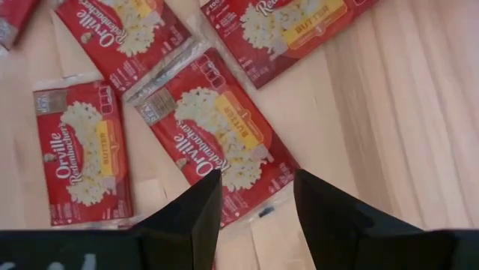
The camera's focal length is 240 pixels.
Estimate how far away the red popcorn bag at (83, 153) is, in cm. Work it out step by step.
Physical size ≈ 15.4 cm
Edge pixels: (74, 86), (93, 221)
Size in pixels = √((93 - 74)² + (221 - 86)²) = 136 px
Depth = focal length · physical size / size in pixels = 240 · 15.4 / 136 = 27.2 cm
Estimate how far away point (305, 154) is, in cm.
24.4
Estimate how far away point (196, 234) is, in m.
0.063
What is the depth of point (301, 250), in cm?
24.5
